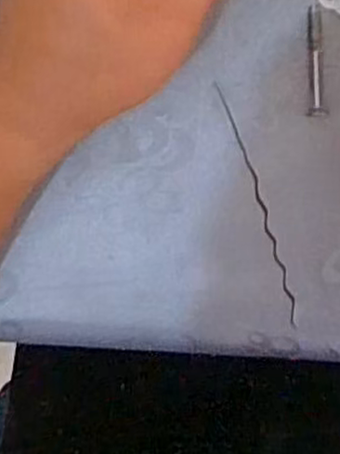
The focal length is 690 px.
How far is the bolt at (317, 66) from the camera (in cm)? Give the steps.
Endpoints: (315, 4), (317, 116)
True size ≈ 5.6 cm
Apparent size = √((317 − 315)² + (116 − 4)²) = 112 px
Distance = focal length × true size ÷ apparent size = 690 × 5.6 ÷ 112 = 34.5 cm
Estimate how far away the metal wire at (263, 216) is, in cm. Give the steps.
Endpoints: (217, 83), (296, 328)
True size ≈ 13.0 cm
Apparent size = √((296 − 217)² + (328 − 83)²) = 257 px
Distance = focal length × true size ÷ apparent size = 690 × 13.0 ÷ 257 = 34.9 cm
